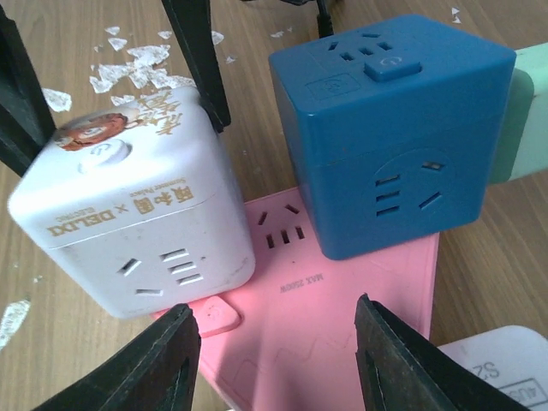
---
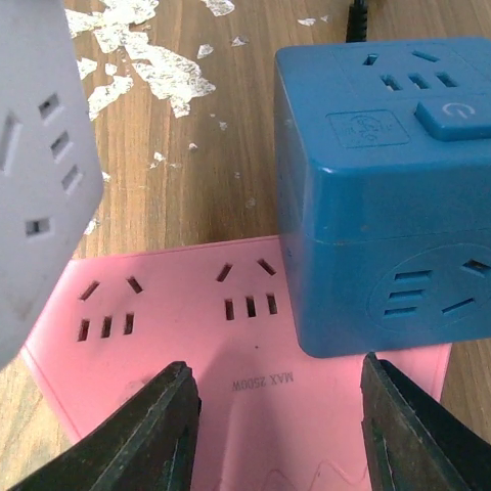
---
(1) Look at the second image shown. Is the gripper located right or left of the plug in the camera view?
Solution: Left
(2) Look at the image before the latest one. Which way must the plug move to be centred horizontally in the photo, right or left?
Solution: Left
